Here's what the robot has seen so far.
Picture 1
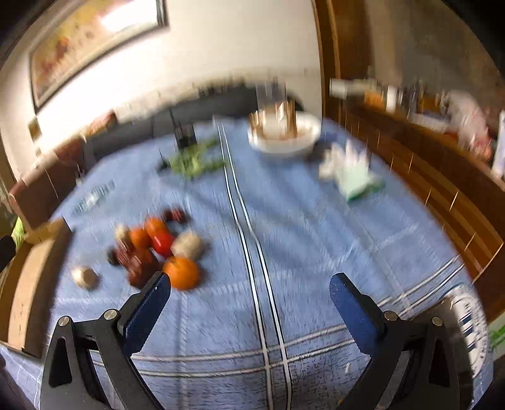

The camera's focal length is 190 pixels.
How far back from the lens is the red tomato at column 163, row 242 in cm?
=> 21.2 cm
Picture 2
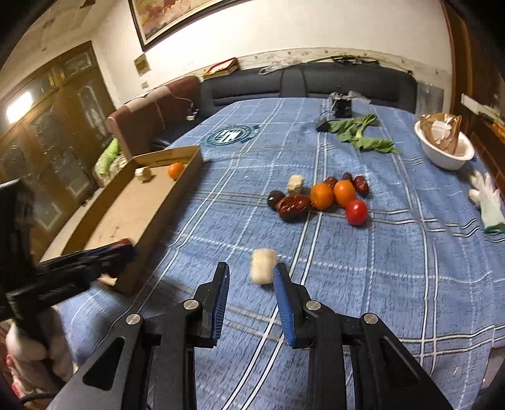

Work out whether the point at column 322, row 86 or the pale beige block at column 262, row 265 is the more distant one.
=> The point at column 322, row 86
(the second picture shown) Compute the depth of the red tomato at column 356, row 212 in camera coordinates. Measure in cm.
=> 19.1 cm
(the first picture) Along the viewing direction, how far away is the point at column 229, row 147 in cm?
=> 47.4 cm
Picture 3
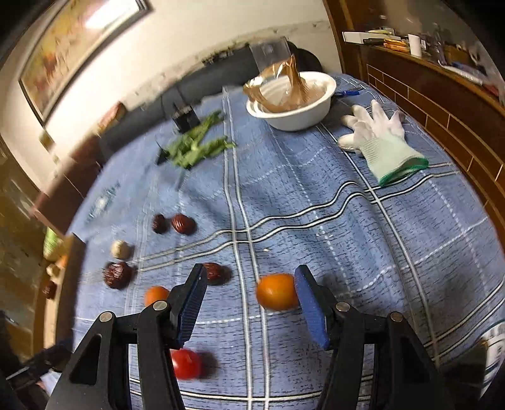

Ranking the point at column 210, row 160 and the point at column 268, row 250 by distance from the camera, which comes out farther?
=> The point at column 210, row 160
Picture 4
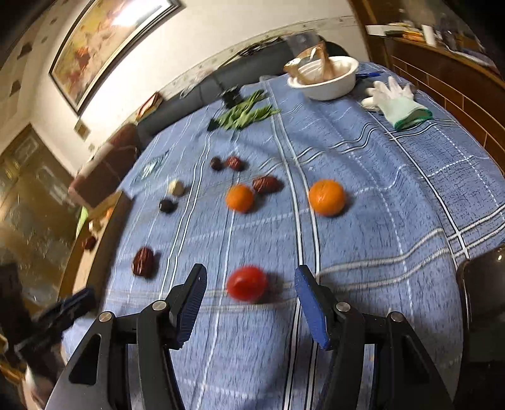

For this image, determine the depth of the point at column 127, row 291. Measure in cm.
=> 22.3 cm
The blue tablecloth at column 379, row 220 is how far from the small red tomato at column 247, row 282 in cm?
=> 11.5 cm
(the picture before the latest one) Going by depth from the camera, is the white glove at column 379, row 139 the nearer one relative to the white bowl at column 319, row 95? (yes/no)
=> Yes
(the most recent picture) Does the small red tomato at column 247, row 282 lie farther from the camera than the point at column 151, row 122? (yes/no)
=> No
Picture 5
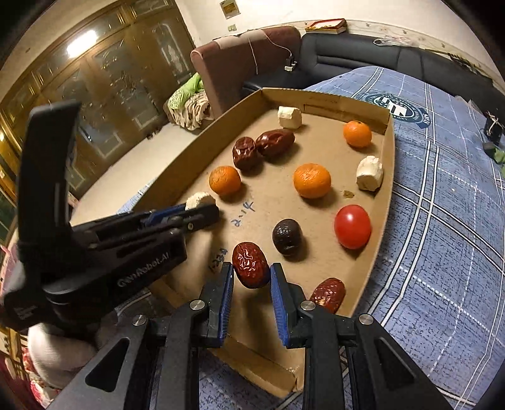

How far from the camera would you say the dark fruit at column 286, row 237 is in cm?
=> 13.1 cm
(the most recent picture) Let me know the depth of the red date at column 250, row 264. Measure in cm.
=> 12.0 cm
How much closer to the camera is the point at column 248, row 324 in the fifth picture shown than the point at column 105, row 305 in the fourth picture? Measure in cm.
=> 10.1 cm
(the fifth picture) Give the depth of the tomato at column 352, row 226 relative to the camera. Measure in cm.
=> 12.0 cm
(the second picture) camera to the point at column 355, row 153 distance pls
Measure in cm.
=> 29.5 cm
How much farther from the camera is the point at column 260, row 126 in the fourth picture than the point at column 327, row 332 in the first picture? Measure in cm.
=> 19.9 cm
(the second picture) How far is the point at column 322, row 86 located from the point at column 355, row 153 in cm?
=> 105.7 cm
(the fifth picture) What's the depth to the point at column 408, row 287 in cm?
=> 10.5 cm
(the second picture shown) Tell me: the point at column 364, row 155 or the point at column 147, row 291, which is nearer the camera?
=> The point at column 147, row 291
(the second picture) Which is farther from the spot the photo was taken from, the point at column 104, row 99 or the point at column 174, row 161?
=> The point at column 104, row 99
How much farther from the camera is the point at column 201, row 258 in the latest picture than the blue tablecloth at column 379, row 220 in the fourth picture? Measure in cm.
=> 3.1 cm
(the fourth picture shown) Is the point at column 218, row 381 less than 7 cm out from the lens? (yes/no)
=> No
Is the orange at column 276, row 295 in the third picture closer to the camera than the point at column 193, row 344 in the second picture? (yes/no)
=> No
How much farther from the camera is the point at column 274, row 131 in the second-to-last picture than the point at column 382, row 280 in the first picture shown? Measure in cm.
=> 15.3 cm
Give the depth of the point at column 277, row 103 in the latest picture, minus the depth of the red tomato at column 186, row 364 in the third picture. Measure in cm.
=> 16.0 cm
